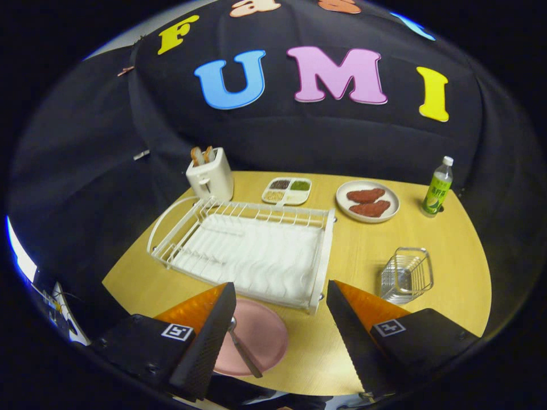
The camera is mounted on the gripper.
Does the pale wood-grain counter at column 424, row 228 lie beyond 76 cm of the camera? no
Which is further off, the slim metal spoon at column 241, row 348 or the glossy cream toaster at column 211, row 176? glossy cream toaster
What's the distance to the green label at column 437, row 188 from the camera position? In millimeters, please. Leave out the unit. 369
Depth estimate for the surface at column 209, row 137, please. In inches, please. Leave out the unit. 32.0
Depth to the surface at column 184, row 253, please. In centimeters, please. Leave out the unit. 45.2
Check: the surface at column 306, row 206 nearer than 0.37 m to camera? no
